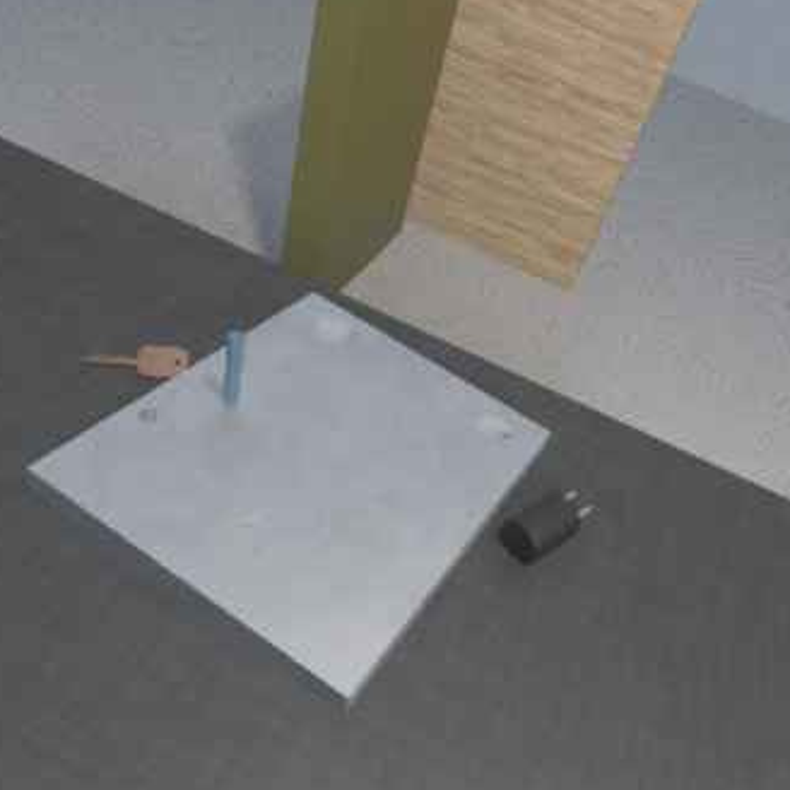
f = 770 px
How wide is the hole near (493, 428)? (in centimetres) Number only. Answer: 2.1
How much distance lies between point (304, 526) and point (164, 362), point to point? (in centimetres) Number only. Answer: 14.7
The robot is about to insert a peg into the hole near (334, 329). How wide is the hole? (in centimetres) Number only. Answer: 2.8
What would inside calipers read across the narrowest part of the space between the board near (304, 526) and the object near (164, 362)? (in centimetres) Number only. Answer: 0.7
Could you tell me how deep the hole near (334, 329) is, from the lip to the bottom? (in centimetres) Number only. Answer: 1.2
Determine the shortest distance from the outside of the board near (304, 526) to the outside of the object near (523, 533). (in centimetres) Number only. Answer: 0.9
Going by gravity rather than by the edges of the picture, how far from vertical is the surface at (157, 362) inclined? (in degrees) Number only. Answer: 89
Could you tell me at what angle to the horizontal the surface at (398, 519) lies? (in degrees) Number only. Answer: 1
